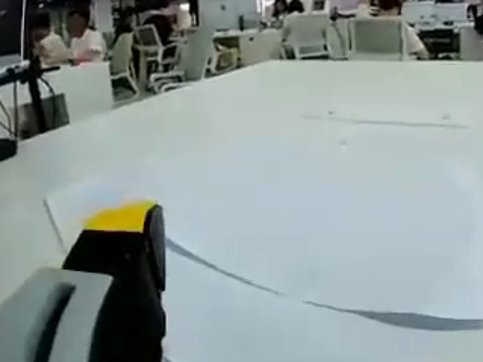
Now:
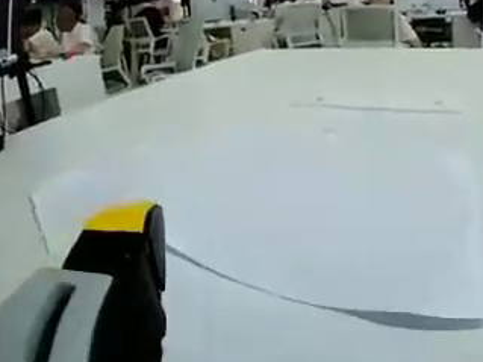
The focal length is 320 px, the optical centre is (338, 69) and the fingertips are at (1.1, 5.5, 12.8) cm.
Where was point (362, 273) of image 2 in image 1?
[370, 276]
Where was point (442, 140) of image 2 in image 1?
[449, 152]
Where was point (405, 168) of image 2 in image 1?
[412, 179]
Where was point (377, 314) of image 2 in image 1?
[382, 314]
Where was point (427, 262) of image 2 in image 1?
[432, 267]
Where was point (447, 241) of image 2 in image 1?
[452, 247]
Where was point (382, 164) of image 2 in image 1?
[390, 175]
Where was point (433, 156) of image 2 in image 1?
[439, 168]
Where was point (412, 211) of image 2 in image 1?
[419, 219]
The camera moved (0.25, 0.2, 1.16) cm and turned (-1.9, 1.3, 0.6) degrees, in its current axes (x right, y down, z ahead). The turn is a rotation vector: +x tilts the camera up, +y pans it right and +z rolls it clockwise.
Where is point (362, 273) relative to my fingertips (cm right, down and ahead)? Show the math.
Match in image 1: (370, 276)
Lens distortion: too large to triangulate
Estimated depth: about 17.9 cm
Right of the camera: about 1.6 cm
Down from the camera: about 13.4 cm
Offset = (right, down, depth) - fingertips = (1.6, 13.4, 17.9) - (1.1, 5.5, 12.8) = (0.5, 7.9, 5.1) cm
Between the fingers? no
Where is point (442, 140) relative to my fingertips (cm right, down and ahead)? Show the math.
Match in image 1: (449, 152)
Lens distortion: small
Corrected for the turn = (449, 152) rotated by (1.9, -1.3, -0.6) degrees = (441, 139)
Shift in x = 441 - 442 = -1 px, too small to triangulate
Estimated depth: about 36.9 cm
Right of the camera: about 12.7 cm
Down from the camera: about 8.6 cm
Offset = (right, down, depth) - fingertips = (12.7, 8.6, 36.9) - (1.1, 5.5, 12.8) = (11.6, 3.1, 24.1) cm
Between the fingers? no
